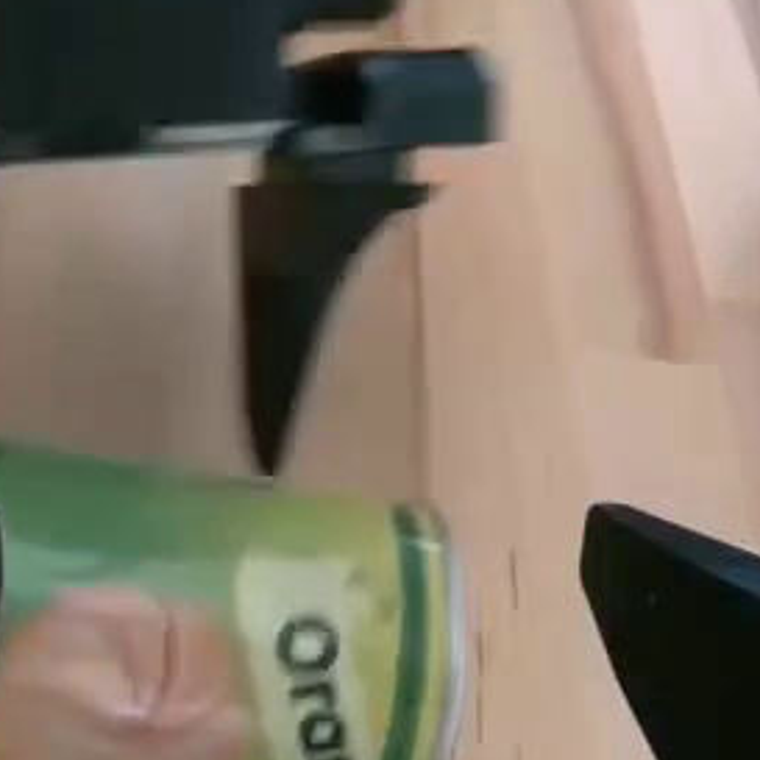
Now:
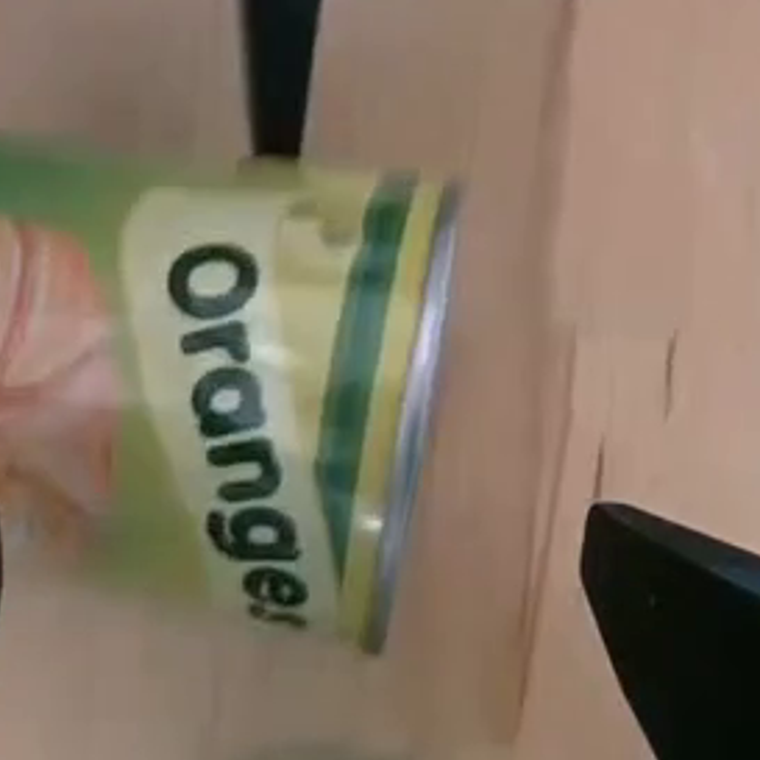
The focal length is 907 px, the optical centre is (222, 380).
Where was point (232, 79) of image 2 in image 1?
[191, 346]
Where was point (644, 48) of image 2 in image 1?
[468, 350]
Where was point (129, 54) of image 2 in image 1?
[107, 319]
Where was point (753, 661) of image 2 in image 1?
on the gripper
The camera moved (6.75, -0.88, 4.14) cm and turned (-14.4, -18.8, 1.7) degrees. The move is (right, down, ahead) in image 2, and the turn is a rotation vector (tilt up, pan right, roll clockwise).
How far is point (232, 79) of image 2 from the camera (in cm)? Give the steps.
Match in image 1: (191, 346)
Lens distortion: small
Corrected for the turn = (191, 346) rotated by (14.4, 18.8, -1.7) degrees = (499, 98)
Disparity in x = 499 - 232 = 267 px
Pixels from centre = 499 - 222 = 277 px
Depth = (focal length × move right - pixels from centre × move ahead) / disparity = (907 × 6.75 - 277 × 4.14) / 267 = (6122.25 - 1146.78) / 267 = 4975.47 / 267 = 18.6 cm
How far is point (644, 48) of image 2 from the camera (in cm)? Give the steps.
Match in image 1: (468, 350)
Lens distortion: small
Corrected for the turn = (468, 350) rotated by (14.4, 18.8, -1.7) degrees = (852, 73)
Disparity in x = 852 - 644 = 208 px
Pixels from centre = 852 - 222 = 630 px
Depth = (focal length × move right - pixels from centre × move ahead) / disparity = (907 × 6.75 - 630 × 4.14) / 208 = (6122.25 - 2608.2) / 208 = 3514.05 / 208 = 16.9 cm
